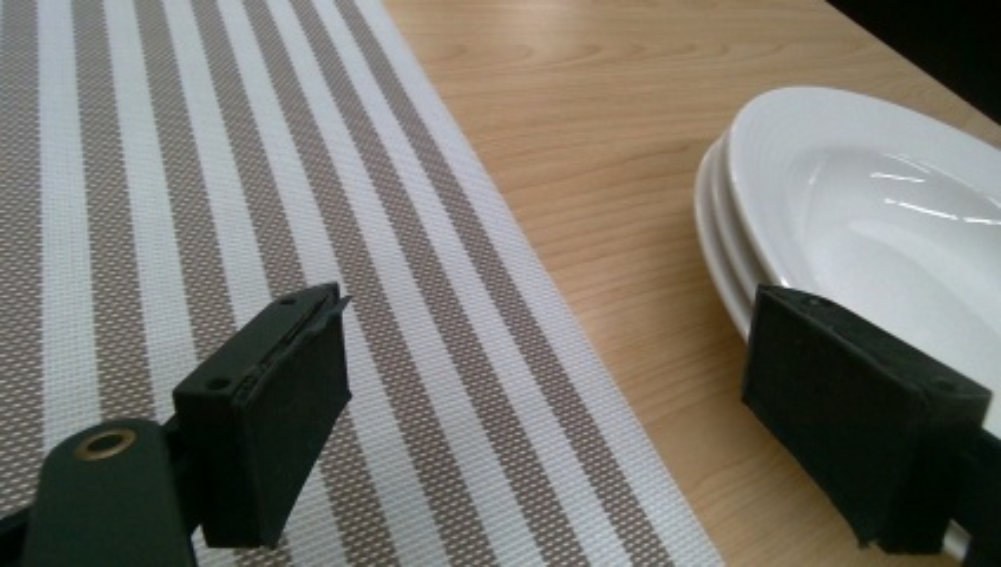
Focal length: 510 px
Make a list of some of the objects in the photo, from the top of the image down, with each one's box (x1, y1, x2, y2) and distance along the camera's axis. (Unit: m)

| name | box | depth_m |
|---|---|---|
| striped placemat | [0, 0, 720, 565] | 0.176 |
| white plate | [727, 87, 1001, 392] | 0.229 |
| white plate | [694, 142, 753, 338] | 0.155 |

